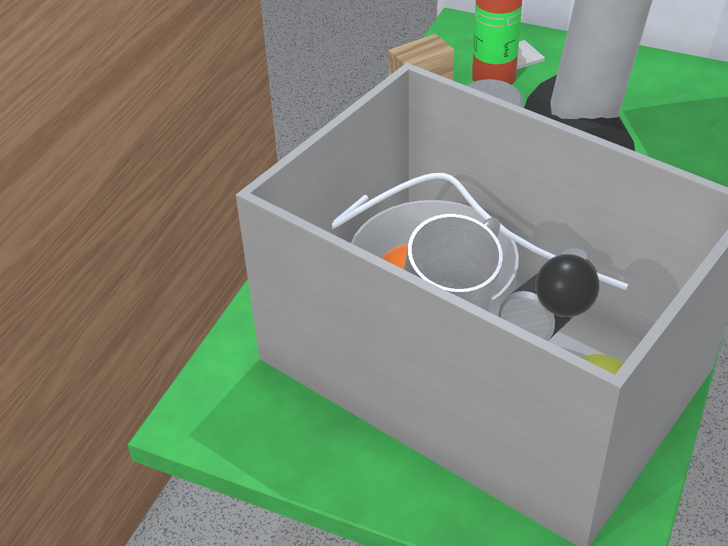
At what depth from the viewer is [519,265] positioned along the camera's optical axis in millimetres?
1158

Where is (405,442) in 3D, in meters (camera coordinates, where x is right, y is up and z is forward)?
(0.039, -0.161, 1.020)

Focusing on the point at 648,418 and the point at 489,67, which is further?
the point at 489,67

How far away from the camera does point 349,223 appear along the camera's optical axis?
3.691ft

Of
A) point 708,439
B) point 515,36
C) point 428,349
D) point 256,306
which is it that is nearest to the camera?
point 428,349

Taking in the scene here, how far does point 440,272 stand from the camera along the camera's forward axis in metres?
1.01

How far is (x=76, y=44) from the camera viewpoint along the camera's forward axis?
1335mm

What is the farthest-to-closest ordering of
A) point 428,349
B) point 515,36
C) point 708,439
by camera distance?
1. point 708,439
2. point 515,36
3. point 428,349

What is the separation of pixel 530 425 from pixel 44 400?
0.83 m

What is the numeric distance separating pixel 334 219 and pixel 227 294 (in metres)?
0.88

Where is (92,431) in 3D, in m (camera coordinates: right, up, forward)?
(-0.410, -0.239, 1.618)

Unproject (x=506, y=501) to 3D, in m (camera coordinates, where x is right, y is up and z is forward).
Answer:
(0.129, -0.207, 0.969)

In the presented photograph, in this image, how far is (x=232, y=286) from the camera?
76.80 inches

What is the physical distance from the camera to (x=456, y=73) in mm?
1475

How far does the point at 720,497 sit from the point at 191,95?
1121 mm

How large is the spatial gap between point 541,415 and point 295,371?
0.30m

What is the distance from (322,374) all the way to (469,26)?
0.72m

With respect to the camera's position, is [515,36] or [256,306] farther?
[515,36]

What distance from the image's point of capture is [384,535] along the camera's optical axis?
953 mm

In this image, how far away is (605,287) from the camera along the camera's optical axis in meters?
1.10

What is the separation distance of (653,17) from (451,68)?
0.30 metres

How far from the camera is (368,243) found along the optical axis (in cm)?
112.4

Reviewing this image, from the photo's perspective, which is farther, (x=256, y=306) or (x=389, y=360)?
(x=256, y=306)
